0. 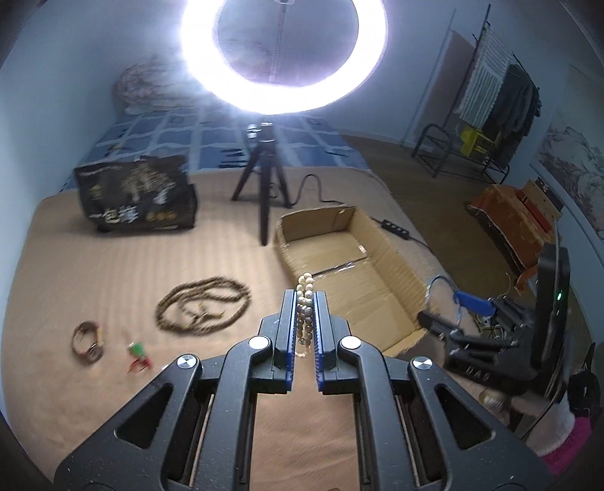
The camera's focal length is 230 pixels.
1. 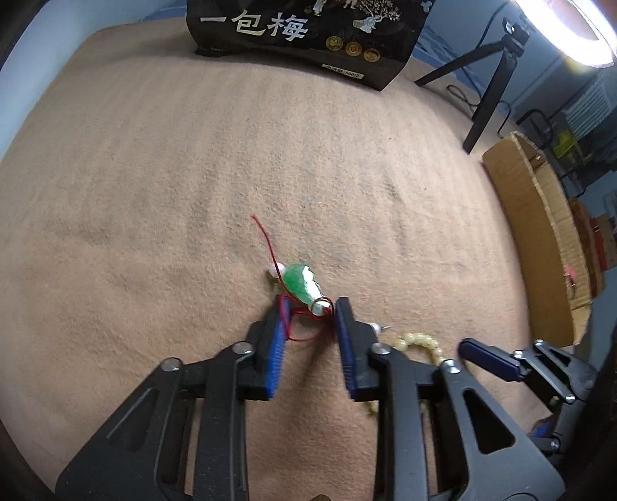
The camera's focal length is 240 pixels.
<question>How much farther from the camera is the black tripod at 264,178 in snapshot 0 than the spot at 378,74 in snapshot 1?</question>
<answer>6.5 in.</answer>
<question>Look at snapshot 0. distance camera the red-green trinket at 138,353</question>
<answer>9.0 in.</answer>
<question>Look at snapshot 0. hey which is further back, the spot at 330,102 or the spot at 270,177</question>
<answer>The spot at 270,177.</answer>
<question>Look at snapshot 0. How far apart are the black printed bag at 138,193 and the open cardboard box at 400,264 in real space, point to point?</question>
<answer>18.2 in.</answer>
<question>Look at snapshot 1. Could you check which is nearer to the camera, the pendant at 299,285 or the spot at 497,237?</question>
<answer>The pendant at 299,285.</answer>
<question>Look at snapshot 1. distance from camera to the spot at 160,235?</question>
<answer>4.6 in.</answer>
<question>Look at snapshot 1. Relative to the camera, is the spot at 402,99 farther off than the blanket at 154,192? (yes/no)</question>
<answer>Yes.</answer>
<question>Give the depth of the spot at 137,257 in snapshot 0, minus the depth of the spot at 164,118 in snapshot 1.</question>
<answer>7.3 in.</answer>
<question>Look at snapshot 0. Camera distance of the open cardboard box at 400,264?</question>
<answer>14.5 in.</answer>
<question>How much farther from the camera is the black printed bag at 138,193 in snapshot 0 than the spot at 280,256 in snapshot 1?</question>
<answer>7.2 in.</answer>
